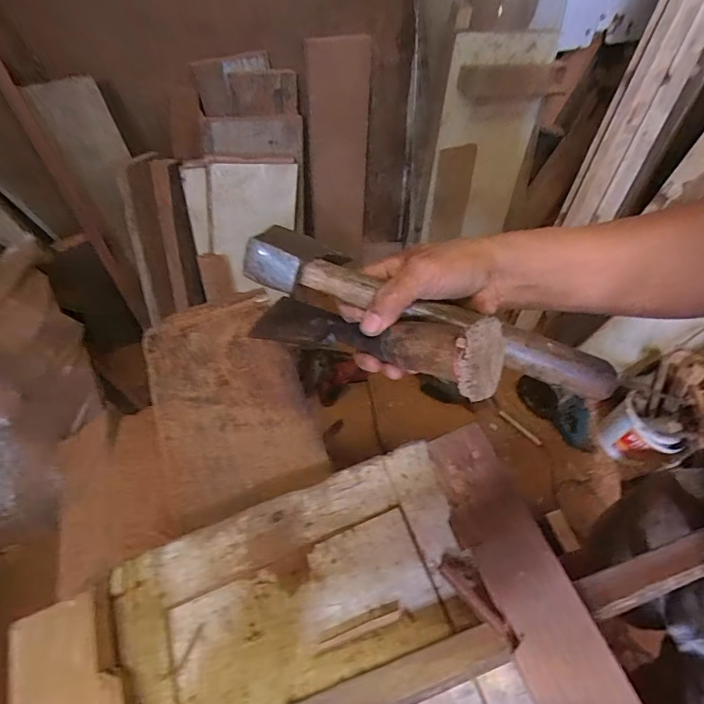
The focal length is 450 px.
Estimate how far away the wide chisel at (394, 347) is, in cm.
36.2
